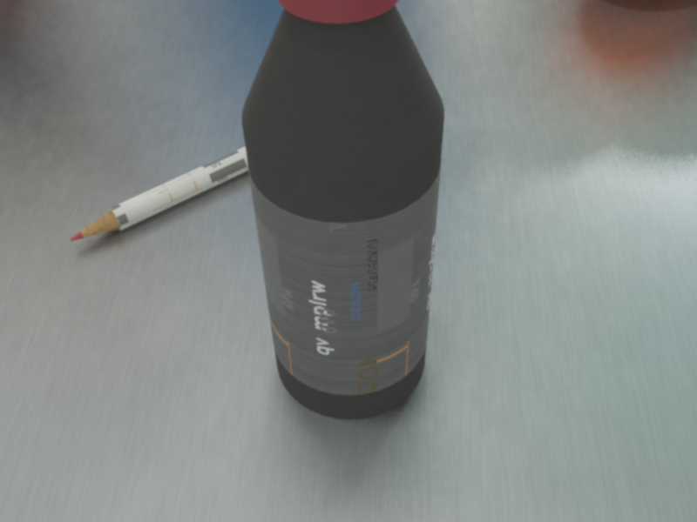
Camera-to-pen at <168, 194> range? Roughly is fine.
About 0.35 m

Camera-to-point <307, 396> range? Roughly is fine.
About 0.28 m

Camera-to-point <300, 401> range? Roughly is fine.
About 0.29 m

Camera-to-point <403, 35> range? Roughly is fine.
About 0.20 m

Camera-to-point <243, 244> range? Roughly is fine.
About 0.34 m

